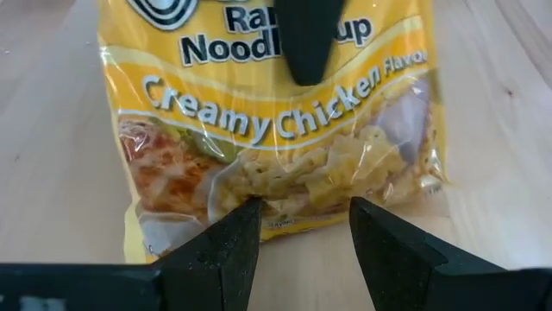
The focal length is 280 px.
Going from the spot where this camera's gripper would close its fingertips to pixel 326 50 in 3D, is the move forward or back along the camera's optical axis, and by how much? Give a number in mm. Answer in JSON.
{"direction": "back", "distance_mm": 22}

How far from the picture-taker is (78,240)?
118 millimetres

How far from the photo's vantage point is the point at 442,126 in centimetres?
16.2

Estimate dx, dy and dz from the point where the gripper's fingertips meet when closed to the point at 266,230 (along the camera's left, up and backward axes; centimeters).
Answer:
(1.5, -0.9, -0.1)

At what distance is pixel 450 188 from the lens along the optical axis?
0.142m

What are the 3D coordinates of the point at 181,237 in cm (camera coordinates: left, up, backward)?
(3.5, -2.8, -9.9)

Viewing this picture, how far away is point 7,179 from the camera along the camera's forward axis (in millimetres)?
130

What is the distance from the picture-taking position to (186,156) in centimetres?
9.5

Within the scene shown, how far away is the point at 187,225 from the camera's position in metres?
0.099

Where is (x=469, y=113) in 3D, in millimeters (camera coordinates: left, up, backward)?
(-117, 27, -169)

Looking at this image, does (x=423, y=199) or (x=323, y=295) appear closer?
(x=323, y=295)

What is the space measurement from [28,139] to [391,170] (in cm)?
17.7

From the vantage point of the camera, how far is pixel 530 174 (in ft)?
0.490

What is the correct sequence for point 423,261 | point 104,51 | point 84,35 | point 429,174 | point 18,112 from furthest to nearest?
point 84,35 → point 18,112 → point 429,174 → point 104,51 → point 423,261

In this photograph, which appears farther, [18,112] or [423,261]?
[18,112]

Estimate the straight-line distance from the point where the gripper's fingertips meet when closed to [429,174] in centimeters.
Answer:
5.8

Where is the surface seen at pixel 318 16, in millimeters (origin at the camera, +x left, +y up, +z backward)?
(-12, 42, -83)

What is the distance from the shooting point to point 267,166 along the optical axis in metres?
0.100

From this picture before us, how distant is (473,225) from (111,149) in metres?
0.183

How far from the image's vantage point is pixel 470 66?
0.192 meters

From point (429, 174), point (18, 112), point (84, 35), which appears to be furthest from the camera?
point (84, 35)

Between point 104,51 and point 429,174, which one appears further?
point 429,174

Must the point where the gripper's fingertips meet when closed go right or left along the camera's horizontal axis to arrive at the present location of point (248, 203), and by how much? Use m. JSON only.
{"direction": "left", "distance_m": 0.021}

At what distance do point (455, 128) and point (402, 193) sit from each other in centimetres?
7.6

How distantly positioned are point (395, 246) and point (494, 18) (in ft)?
0.825

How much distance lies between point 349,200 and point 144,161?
7.7cm
